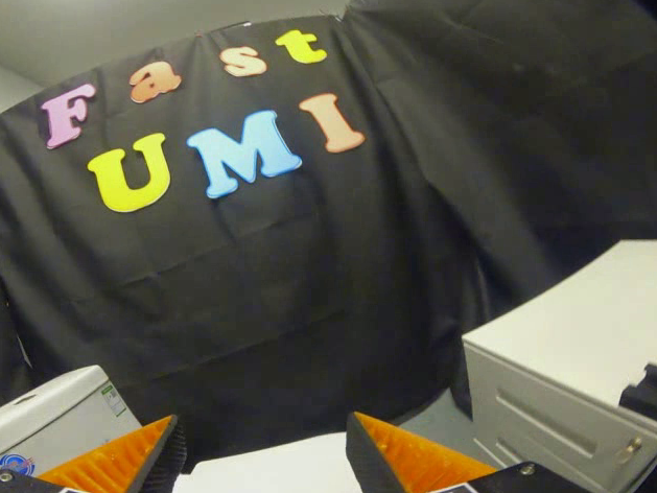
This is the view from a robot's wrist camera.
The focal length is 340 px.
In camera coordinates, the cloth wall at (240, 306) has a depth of 1.04m.
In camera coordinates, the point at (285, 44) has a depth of 1.36m.
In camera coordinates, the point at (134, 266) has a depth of 1.01m.
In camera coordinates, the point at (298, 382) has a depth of 1.04m.
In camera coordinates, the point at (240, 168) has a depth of 1.15m.
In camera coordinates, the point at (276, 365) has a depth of 1.03m.
